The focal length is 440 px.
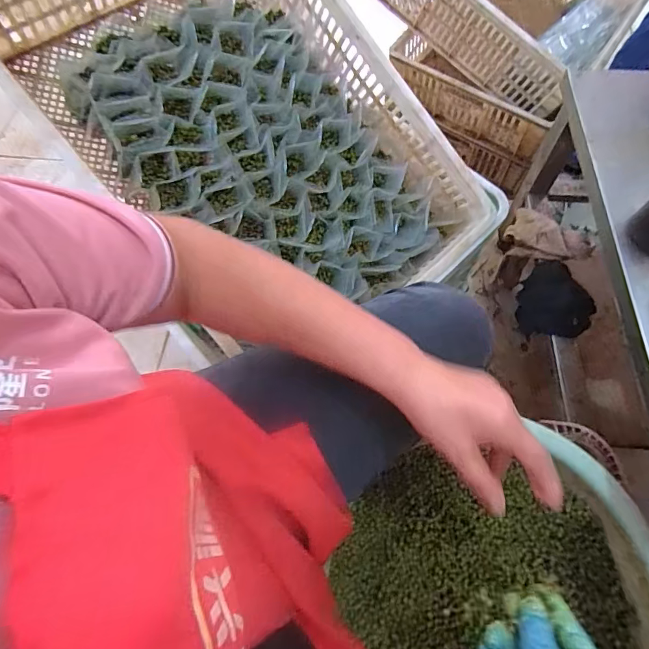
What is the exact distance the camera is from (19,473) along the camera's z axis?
21.3cm

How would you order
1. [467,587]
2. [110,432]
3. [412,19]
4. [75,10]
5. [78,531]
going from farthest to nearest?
[412,19]
[75,10]
[467,587]
[110,432]
[78,531]

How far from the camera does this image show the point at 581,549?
51.0 cm

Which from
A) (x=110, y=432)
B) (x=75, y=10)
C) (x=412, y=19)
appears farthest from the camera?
(x=412, y=19)

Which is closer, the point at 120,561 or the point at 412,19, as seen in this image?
the point at 120,561

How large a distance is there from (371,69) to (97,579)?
68.4 cm

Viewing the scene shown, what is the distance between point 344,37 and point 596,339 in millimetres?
759

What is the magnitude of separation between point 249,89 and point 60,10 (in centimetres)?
28.2

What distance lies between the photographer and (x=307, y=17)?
0.65m

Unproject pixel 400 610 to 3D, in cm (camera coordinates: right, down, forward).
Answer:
(8.5, 29.6, 51.7)

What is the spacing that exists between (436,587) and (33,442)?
45.2cm

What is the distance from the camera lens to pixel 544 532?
0.52m

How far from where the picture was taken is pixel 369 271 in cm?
65.0

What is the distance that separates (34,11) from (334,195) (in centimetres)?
48.2

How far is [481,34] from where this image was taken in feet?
2.68

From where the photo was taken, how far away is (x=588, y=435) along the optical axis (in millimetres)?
516

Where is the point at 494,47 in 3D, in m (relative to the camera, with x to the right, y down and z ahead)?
(0.363, -0.593, 0.822)

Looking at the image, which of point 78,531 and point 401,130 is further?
point 401,130

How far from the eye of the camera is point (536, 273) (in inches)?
28.95

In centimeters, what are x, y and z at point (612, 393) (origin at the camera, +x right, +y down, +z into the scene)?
(55.2, 12.1, 82.1)

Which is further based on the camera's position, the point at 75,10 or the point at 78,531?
the point at 75,10

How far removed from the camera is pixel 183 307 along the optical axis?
369 millimetres

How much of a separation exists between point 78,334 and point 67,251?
4.9 cm
